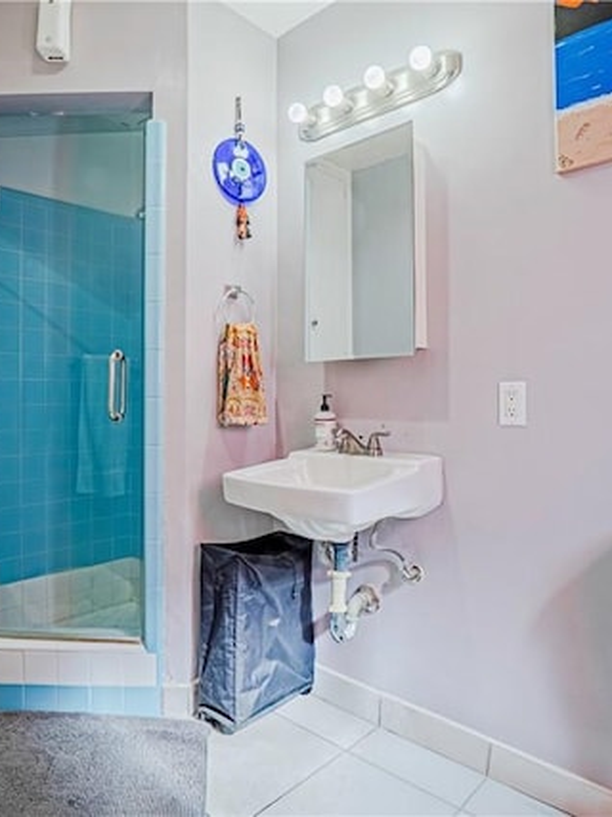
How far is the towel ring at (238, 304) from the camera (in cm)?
203.5
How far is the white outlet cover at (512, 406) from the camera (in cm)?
153.8
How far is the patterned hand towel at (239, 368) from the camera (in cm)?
197.9
